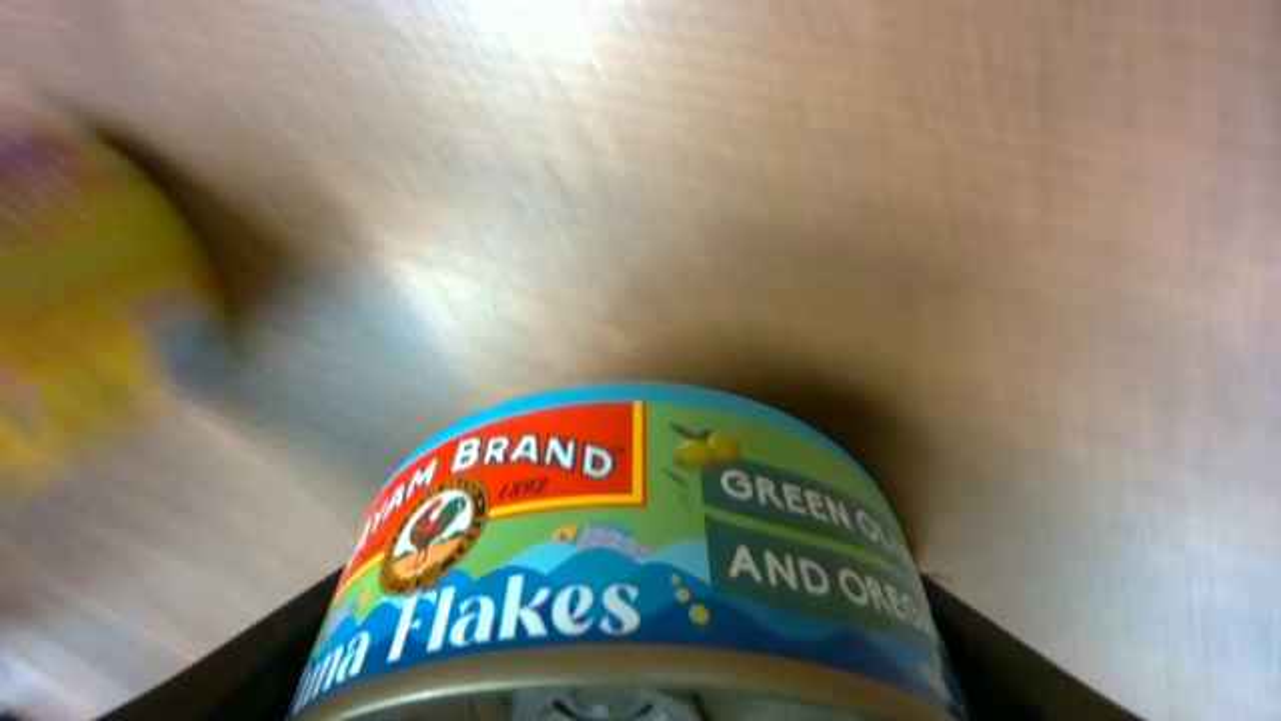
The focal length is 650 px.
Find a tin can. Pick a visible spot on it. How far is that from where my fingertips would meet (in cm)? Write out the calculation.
Where the fingertips would meet: pixel (633, 596), depth ≈ 9.5 cm
Tin can: pixel (633, 559), depth ≈ 5.8 cm
Forward = object depth - fingertip depth = 5.8 - 9.5 = -3.7 cm
Right of the fingertips ≈ 0.0 cm
Down from the fingertips ≈ -1.7 cm
Straight-line distance = √(forward² + right² + down²) = √((-3.7)² + 0.0² + (-1.7)²) = 4.1 cm
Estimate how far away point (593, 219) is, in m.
0.087
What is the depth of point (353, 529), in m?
0.144
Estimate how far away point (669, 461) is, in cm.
6.6
